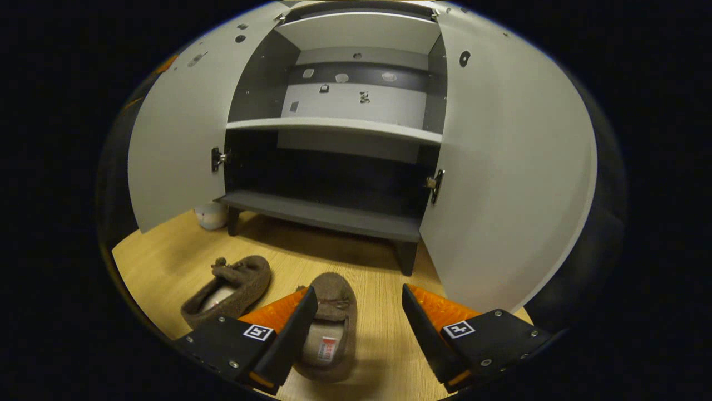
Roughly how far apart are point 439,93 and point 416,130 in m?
0.228

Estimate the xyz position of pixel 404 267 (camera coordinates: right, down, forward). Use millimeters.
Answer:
(108, 164, 376)

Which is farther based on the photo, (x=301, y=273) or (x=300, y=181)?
(x=300, y=181)

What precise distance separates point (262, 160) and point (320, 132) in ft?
0.713

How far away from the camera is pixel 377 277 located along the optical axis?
0.359 metres

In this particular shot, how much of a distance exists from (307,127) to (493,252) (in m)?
0.369

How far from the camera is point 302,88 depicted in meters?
0.501

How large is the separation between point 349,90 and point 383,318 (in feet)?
2.360

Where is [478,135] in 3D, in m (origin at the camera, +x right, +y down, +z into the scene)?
(0.142, -0.092, 0.157)

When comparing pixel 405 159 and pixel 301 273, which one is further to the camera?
pixel 405 159

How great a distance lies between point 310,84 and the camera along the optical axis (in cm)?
49.3

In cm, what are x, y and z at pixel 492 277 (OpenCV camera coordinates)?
(12.1, 7.4, 11.1)

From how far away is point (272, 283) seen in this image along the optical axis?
283mm

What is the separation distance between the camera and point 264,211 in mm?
331

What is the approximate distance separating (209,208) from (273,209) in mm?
217

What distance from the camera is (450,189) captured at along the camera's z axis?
228 millimetres

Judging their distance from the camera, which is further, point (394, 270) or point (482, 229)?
point (394, 270)

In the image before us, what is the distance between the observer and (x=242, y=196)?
0.368 meters

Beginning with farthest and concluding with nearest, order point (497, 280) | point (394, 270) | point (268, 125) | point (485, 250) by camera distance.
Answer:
1. point (394, 270)
2. point (268, 125)
3. point (485, 250)
4. point (497, 280)

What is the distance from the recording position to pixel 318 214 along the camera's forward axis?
0.351 m

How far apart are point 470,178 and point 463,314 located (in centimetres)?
16.8

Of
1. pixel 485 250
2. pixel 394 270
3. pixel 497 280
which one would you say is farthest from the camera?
pixel 394 270

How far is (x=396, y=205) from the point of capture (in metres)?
0.469
